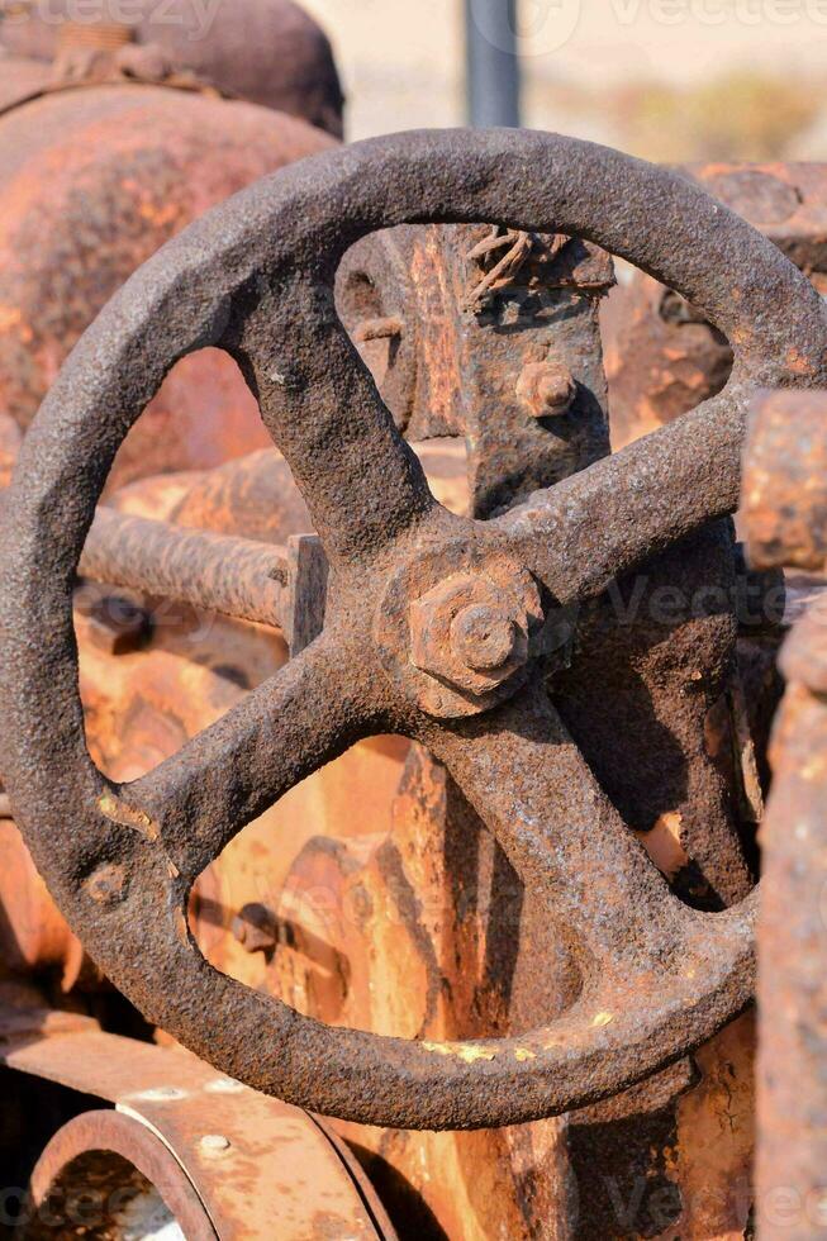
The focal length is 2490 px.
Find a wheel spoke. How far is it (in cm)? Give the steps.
Position in the image: (561, 833)
Edge pixels: (478, 719), (660, 963)
Size in pixels = √((660 - 478)² + (963 - 719)²) = 304 px
Physical size ≈ 9.5 cm
Distance = focal length · physical size / size in pixels = 2490 · 9.5 / 304 = 77.8 cm
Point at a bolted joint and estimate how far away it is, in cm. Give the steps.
Position in the image: (469, 633)
Edge pixels: (410, 613), (527, 652)
Size in pixels = √((527 - 410)² + (652 - 613)²) = 123 px
Physical size ≈ 3.7 cm
Distance = focal length · physical size / size in pixels = 2490 · 3.7 / 123 = 74.9 cm
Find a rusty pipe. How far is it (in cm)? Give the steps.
Position in the image: (188, 566)
Edge pixels: (86, 541), (286, 592)
Size in pixels = √((286 - 86)² + (592 - 541)²) = 206 px
Physical size ≈ 8.2 cm
Distance = focal length · physical size / size in pixels = 2490 · 8.2 / 206 = 99.1 cm
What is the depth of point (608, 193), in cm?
73.7
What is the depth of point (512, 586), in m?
0.76
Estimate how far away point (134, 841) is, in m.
0.73
